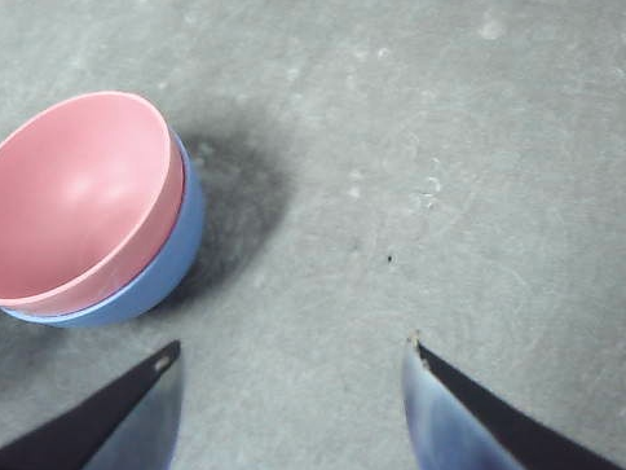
Tell me which of the surface at (472, 403) and the surface at (57, 161) sits nearer to the lens.
=> The surface at (472, 403) is the nearer one.
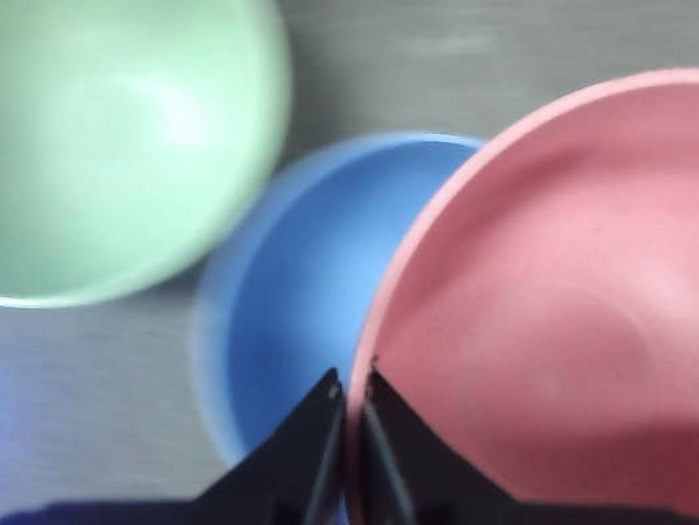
Tell me which of the surface at (469, 449) and the surface at (228, 60) sits nearer to the lens.
=> The surface at (469, 449) is the nearer one.
